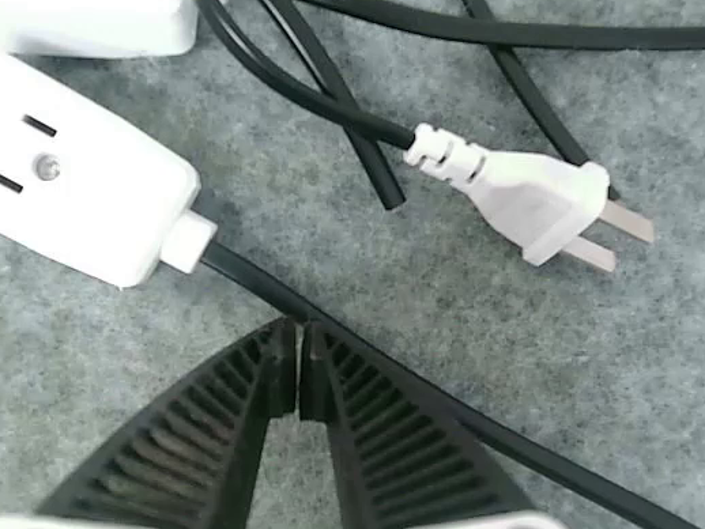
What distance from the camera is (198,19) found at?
13.7 cm

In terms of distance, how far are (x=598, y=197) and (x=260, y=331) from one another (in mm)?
71

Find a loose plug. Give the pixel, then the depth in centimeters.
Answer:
[536, 206], 12.4 centimeters

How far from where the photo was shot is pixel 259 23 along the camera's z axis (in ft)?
0.455

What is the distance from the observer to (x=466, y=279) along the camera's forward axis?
0.462 ft

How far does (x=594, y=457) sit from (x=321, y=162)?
0.091 m

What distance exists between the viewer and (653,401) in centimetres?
14.4

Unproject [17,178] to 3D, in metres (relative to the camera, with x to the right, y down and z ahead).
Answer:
(-0.061, -0.016, 0.111)

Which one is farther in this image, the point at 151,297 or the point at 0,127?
the point at 151,297

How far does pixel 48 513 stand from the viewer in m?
0.078

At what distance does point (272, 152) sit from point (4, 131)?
0.173ft

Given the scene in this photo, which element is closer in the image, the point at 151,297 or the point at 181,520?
the point at 181,520

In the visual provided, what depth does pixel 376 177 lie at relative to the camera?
13.3 centimetres

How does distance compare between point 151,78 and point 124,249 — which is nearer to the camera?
point 124,249

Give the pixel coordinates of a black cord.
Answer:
[509, 446]

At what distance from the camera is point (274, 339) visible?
4.68 inches

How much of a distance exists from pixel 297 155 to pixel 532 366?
0.072 m

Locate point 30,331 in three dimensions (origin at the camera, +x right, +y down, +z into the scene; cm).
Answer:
(-6.9, 1.4, 13.2)

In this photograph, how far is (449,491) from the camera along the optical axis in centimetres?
8.5
